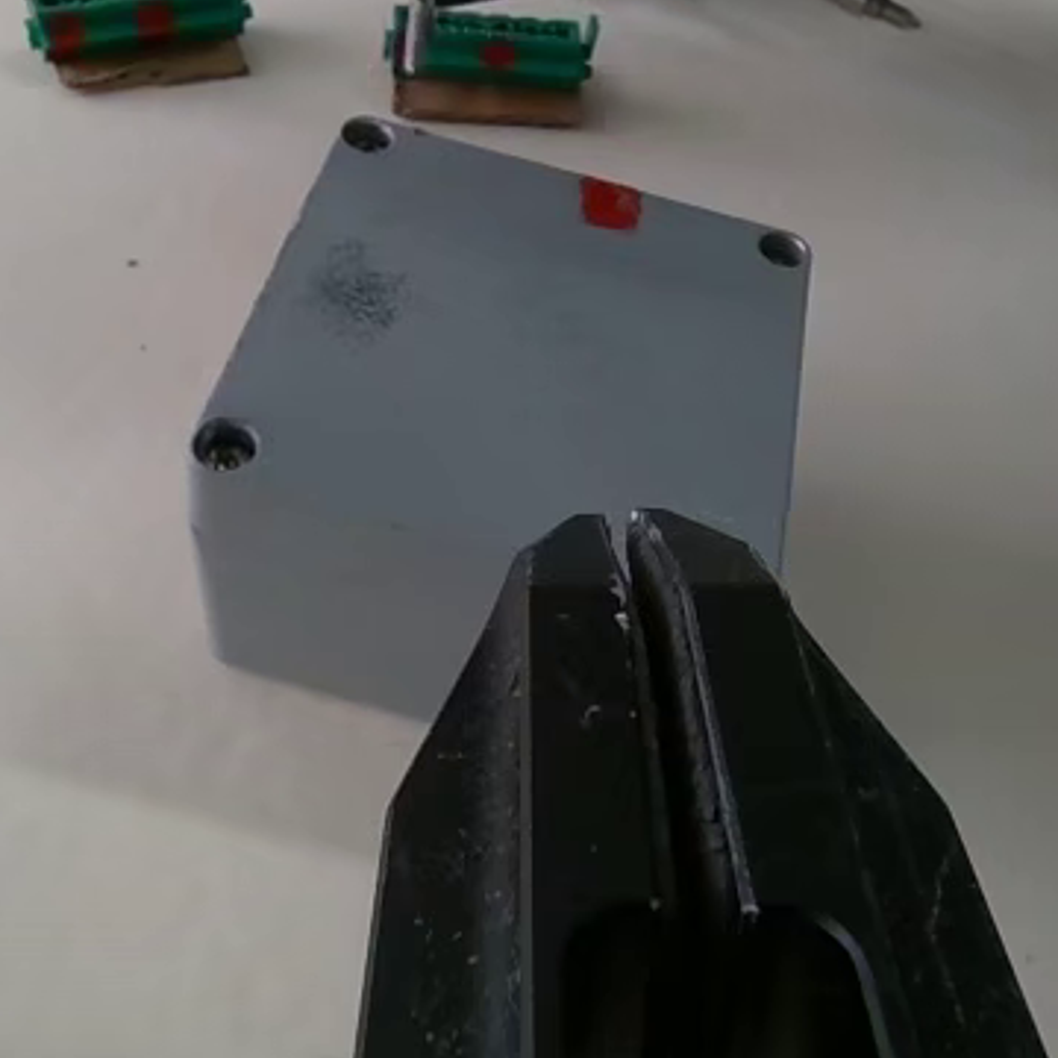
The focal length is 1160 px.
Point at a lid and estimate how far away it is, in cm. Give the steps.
Position in the image: (521, 333)
Endpoints: (262, 294), (793, 437)
Size in pixels = √((793 − 262)² + (437 − 294)²) = 550 px
Actual size ≈ 7.8 cm
Depth = focal length × actual size ÷ size in pixels = 1160 × 7.8 ÷ 550 = 16.5 cm
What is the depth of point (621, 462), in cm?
15.8
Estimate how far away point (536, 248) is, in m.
0.179
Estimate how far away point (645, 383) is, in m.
0.167
